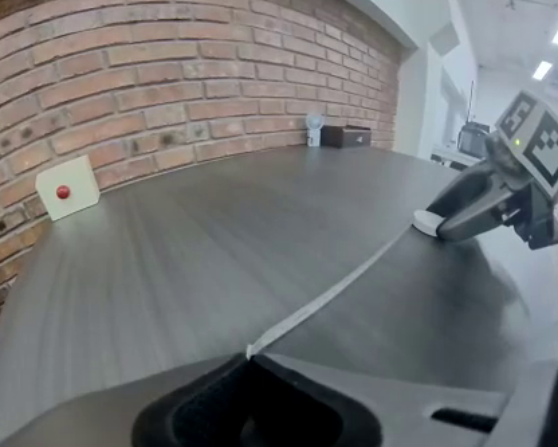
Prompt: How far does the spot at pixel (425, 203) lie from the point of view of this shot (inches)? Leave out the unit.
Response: 12.7

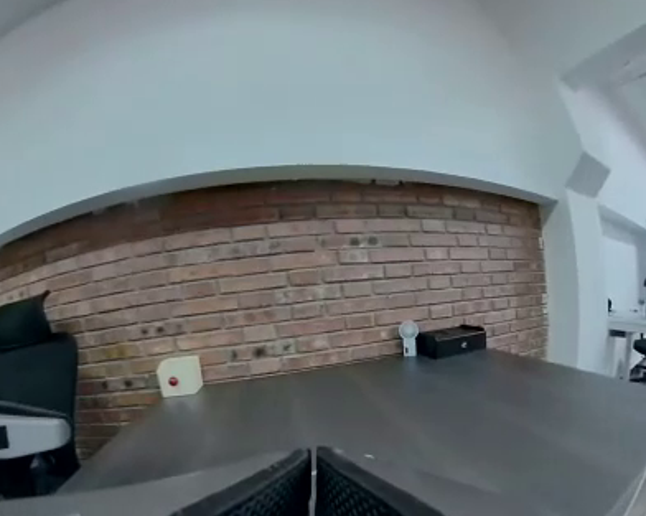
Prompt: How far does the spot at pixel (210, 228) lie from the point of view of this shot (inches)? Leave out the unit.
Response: 33.1

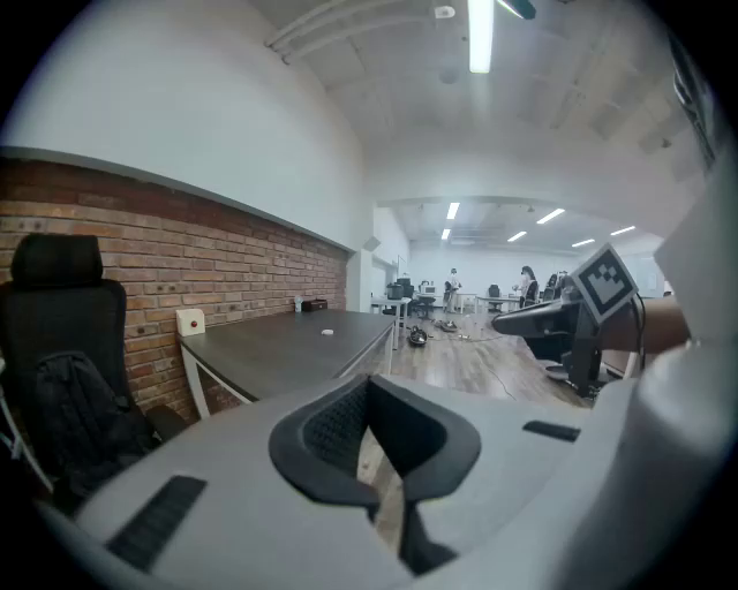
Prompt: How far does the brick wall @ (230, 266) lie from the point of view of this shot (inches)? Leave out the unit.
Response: 33.6

